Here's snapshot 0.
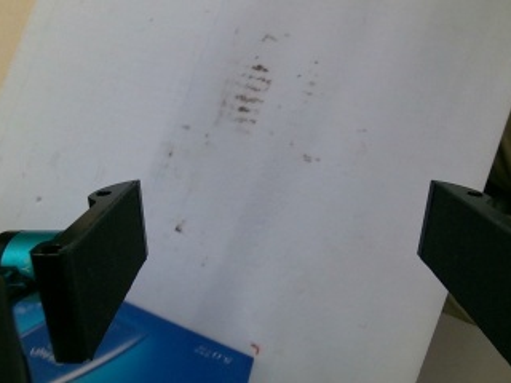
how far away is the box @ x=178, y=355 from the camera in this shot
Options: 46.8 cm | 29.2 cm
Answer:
29.2 cm
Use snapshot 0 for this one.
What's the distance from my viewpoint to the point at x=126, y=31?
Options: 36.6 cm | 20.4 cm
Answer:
36.6 cm
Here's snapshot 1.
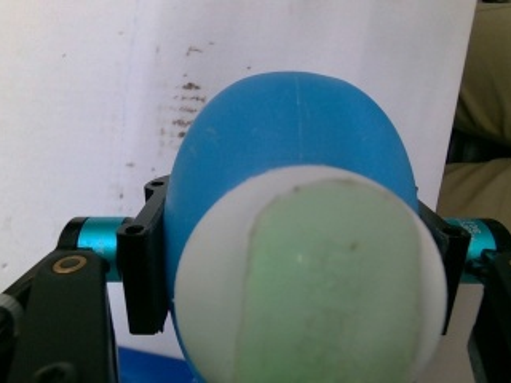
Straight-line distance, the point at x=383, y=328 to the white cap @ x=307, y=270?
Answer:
1.7 cm
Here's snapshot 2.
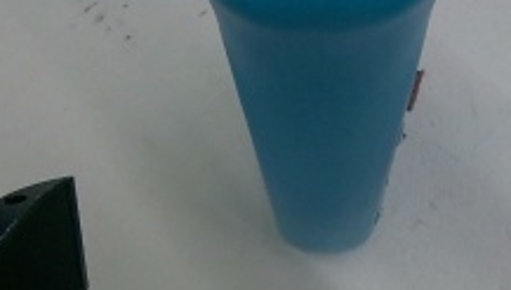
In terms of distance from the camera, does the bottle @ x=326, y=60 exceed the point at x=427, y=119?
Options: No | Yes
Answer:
No
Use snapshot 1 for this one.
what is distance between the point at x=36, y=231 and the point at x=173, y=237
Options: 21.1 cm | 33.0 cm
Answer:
33.0 cm
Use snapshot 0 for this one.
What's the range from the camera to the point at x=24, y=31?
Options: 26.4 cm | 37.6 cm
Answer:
37.6 cm
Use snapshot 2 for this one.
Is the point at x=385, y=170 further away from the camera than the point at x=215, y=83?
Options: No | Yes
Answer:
No
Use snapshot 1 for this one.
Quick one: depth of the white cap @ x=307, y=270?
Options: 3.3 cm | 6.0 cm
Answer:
6.0 cm
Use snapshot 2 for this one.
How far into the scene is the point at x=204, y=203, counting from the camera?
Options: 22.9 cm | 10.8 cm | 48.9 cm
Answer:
22.9 cm
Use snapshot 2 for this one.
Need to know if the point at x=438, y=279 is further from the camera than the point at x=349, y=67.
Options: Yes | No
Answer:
Yes
